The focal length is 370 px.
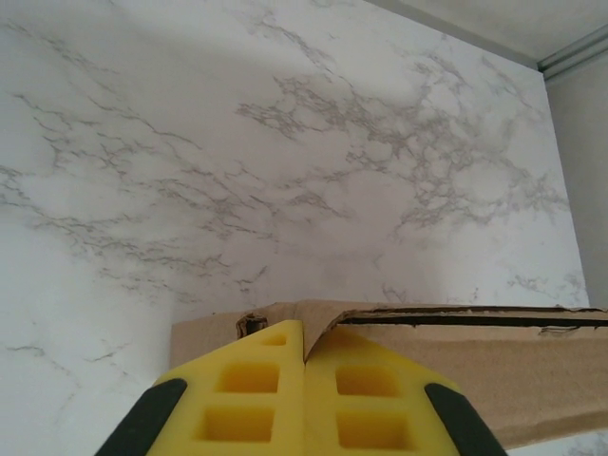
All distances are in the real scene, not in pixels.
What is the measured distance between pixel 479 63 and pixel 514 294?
328mm

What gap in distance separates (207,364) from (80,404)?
216 mm

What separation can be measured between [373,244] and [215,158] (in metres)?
0.173

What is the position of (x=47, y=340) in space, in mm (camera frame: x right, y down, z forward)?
(-157, 70, 226)

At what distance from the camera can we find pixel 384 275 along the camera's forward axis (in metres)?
0.370

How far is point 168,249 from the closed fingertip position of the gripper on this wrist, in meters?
0.203

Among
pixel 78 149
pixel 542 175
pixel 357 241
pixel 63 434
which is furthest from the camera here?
pixel 542 175

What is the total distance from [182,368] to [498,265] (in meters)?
0.480

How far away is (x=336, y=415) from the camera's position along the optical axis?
5.6 cm

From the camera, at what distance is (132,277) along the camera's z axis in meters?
0.256

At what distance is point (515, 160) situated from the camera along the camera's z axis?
1.743ft

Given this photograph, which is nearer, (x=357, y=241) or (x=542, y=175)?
(x=357, y=241)

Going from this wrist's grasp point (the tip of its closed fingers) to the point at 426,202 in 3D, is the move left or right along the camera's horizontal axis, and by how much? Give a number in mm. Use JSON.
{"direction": "right", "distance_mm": 138}

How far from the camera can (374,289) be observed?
1.182 ft

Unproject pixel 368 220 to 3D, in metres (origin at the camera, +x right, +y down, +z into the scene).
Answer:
(0.065, -0.006, 0.372)

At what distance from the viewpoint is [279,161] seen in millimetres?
333

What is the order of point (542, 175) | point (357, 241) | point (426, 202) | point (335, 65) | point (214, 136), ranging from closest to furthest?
point (214, 136)
point (357, 241)
point (335, 65)
point (426, 202)
point (542, 175)

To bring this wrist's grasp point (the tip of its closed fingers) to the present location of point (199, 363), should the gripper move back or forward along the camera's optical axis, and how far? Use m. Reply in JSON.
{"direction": "back", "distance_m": 0.025}

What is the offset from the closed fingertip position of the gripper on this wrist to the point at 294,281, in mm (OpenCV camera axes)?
(-8, 17, 223)

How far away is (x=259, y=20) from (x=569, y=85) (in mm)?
580

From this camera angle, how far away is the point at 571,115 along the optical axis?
0.630 metres

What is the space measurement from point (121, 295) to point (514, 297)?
0.452m

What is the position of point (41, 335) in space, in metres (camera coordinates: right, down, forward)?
(-0.160, 0.067, 0.225)

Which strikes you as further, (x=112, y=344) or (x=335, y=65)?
(x=335, y=65)

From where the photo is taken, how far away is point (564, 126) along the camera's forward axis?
25.03 inches

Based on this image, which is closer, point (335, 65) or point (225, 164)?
point (225, 164)

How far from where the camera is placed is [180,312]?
268 millimetres
